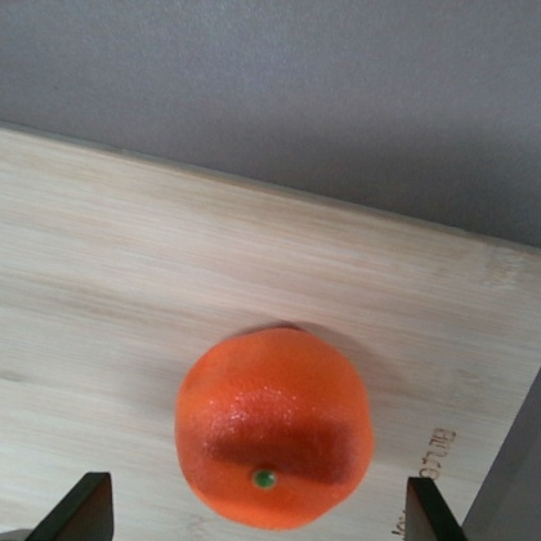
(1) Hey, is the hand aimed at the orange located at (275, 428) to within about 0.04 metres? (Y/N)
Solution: Y
